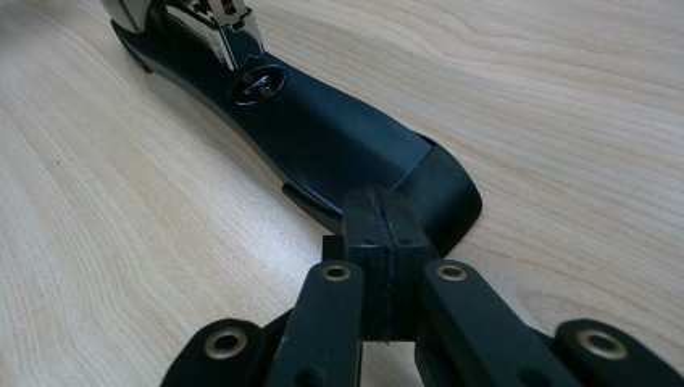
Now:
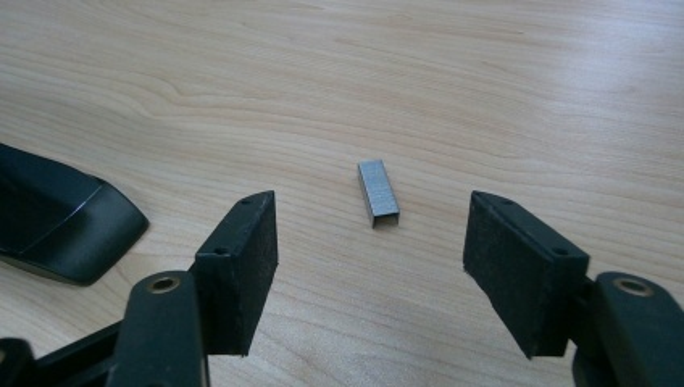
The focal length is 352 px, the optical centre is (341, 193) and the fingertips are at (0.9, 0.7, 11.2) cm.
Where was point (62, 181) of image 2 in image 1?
[379, 128]
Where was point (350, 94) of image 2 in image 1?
out of view
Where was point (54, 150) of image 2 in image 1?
[335, 83]
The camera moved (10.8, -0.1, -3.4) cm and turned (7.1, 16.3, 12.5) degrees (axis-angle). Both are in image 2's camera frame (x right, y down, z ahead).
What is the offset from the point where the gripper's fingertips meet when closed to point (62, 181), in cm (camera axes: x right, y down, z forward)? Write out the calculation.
In image 1: (379, 128)
Lens distortion: small
With the camera's turn undone = (379, 128) rotated by (-7.1, -16.3, -12.5) degrees = (269, 176)
Disparity in x = 269 - 62 = 207 px
Pixels from centre = 269 - 341 = -72 px
Depth = (focal length * move right - pixels from centre * move ahead) / disparity = (352 * 10.8 - (-72) * (-3.4)) / 207 = (3801.6 - 244.8) / 207 = 3556.8 / 207 = 17.2 cm
Right of the camera ~ -13.8 cm
Down from the camera ~ -0.6 cm
From the fingertips = (right, down, depth) - fingertips = (-13.8, -0.6, 17.2) - (0.9, 0.7, 11.2) = (-14.7, -1.3, 6.0) cm
Would closing now pinch that exact spot? no
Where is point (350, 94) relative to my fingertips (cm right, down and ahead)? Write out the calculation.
In image 1: out of view, so can't triangulate
Estimated depth ~ 23.5 cm
Right of the camera = (x - centre x) * depth / focal length = (350 - 341) * 23.5 / 352 = 0.6 cm
Down from the camera = (y - centre y) * depth / focal length = (94 - 193) * 23.5 / 352 = -6.6 cm
From the fingertips = (right, down, depth) - fingertips = (0.6, -6.6, 23.5) - (0.9, 0.7, 11.2) = (-0.3, -7.3, 12.3) cm
Would closing now pinch that exact spot? no
